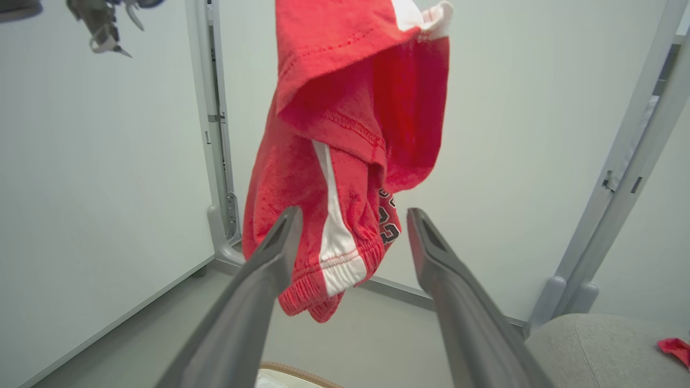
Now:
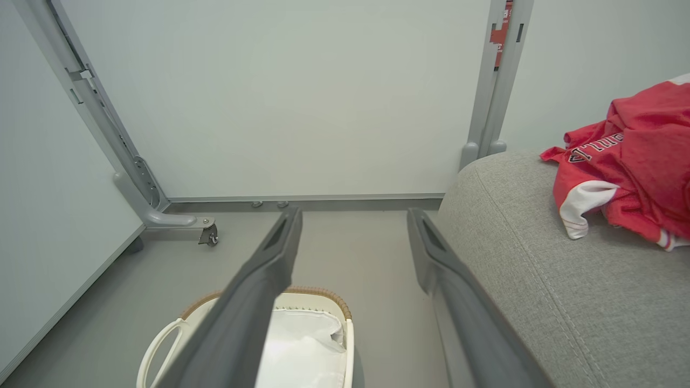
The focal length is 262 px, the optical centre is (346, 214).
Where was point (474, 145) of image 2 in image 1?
[562, 281]
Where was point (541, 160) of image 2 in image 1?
[658, 349]
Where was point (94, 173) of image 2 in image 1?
[195, 202]
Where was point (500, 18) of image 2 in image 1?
[618, 166]
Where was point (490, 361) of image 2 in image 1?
on the gripper
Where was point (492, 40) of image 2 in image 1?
[605, 185]
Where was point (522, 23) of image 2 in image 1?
[640, 177]
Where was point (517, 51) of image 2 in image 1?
[629, 201]
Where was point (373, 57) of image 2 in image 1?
[474, 171]
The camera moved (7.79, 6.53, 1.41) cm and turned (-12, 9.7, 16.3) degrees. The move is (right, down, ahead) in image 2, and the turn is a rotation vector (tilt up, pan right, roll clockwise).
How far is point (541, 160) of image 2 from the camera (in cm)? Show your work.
Same point in image 1: (658, 349)
Lens distortion: too large to triangulate
Depth by eye: about 36.5 cm
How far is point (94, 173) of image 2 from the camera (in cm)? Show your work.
Same point in image 1: (195, 202)
Lens distortion: too large to triangulate
Depth by eye: about 63.5 cm
